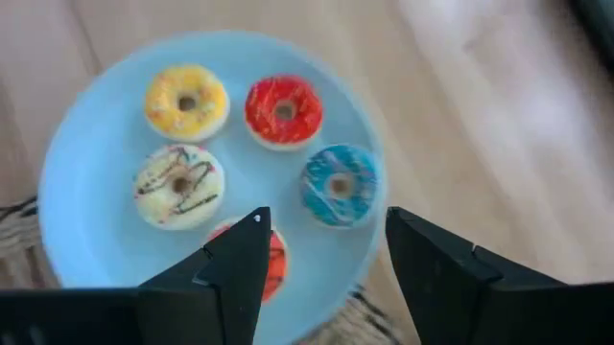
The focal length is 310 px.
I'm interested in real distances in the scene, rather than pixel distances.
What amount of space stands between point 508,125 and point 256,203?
7.54 inches

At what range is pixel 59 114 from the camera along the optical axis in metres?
0.191

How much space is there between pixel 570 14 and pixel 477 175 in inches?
6.59

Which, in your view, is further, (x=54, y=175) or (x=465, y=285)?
(x=54, y=175)

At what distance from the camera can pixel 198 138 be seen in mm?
185

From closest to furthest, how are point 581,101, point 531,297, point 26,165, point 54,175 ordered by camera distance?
point 531,297
point 54,175
point 26,165
point 581,101

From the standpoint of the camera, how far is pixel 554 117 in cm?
23.4

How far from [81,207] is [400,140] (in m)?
0.197

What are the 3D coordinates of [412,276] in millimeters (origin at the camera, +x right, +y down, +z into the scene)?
(30, 29, 87)

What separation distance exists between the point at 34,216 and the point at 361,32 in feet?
0.785

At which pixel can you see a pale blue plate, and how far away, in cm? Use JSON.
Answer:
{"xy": [96, 250], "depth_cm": 16.3}

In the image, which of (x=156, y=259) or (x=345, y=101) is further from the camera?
(x=345, y=101)

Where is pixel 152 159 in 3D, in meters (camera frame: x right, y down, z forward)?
(-0.088, -0.007, 0.179)

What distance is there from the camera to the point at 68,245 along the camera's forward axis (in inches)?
6.18

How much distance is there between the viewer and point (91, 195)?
0.172 m

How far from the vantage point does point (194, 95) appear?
0.607ft

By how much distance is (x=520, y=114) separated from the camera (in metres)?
0.231

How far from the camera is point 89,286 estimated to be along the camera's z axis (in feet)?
0.507
